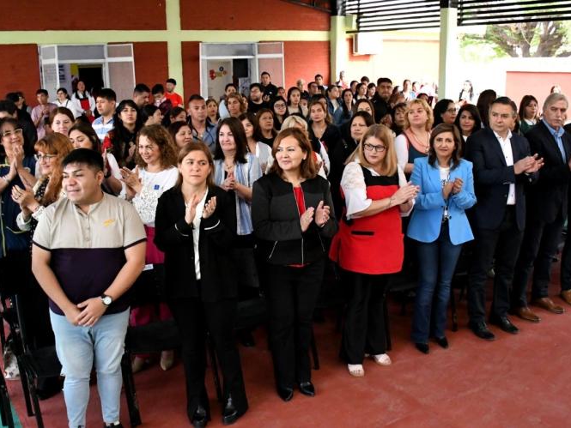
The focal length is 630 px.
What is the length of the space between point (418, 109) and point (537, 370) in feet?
6.84

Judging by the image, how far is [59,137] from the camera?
3.88m

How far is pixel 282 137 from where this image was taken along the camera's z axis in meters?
3.62

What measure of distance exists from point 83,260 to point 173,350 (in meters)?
1.42

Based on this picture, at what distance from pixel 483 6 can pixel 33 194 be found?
1063 cm

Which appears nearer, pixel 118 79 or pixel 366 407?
pixel 366 407

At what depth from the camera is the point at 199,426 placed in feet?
11.6

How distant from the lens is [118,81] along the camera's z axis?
14185mm

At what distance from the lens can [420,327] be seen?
4466mm

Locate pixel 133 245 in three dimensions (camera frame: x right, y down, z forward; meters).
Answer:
(-0.75, 0.16, 3.11)

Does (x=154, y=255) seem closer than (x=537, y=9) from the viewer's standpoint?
Yes

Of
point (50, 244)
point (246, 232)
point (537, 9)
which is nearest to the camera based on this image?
point (50, 244)

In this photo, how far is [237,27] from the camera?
15.5 meters

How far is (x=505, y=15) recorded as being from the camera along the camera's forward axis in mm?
11950

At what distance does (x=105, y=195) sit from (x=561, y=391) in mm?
2952

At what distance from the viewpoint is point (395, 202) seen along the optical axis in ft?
12.5

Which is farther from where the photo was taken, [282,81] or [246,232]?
[282,81]

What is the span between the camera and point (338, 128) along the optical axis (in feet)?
20.3

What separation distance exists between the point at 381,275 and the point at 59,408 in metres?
2.11

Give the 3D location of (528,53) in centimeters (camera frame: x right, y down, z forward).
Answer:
(1049, -694, 2733)

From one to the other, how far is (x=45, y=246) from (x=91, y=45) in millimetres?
11754

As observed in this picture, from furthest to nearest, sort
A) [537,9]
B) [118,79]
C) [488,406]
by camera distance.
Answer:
[118,79], [537,9], [488,406]

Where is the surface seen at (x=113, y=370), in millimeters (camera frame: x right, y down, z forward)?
(-883, 808, 3244)
